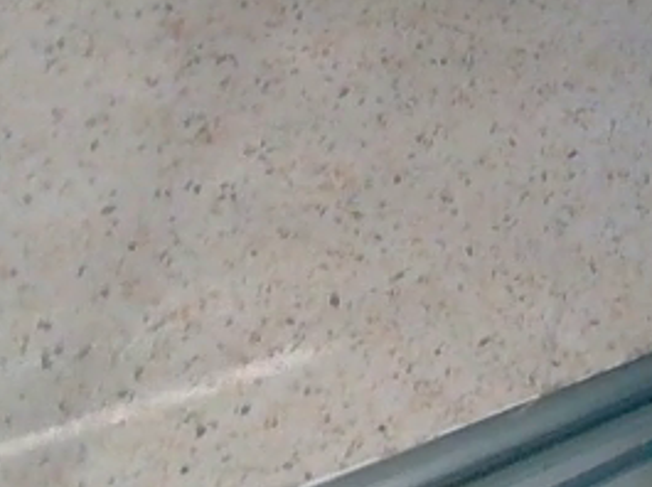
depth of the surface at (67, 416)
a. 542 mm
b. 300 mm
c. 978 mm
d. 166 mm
b

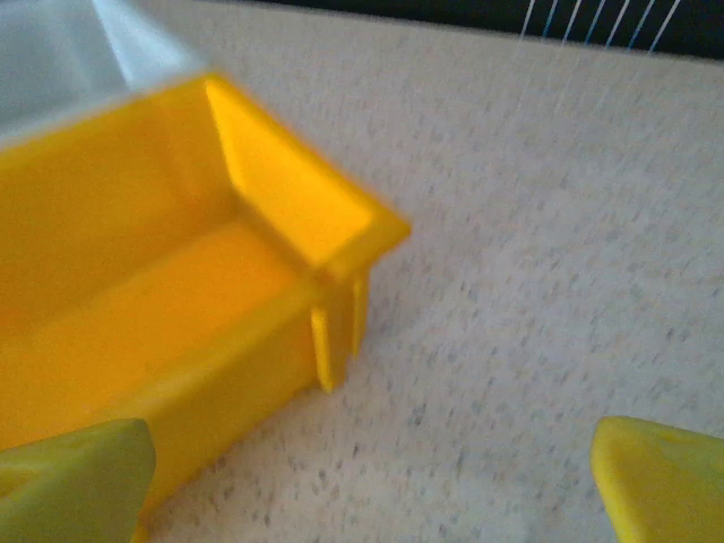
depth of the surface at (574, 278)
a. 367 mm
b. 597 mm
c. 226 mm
c

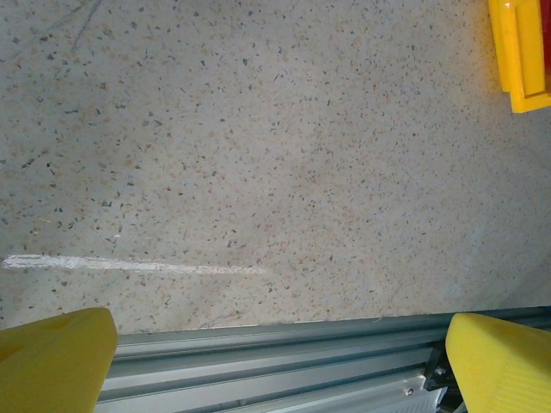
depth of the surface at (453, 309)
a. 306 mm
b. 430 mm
b

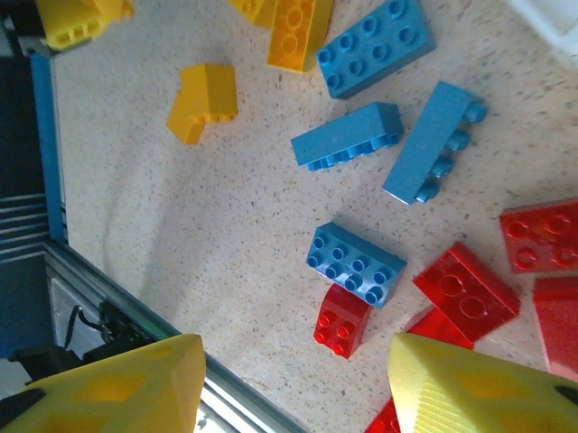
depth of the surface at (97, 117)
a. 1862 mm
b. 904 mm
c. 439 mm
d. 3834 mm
c

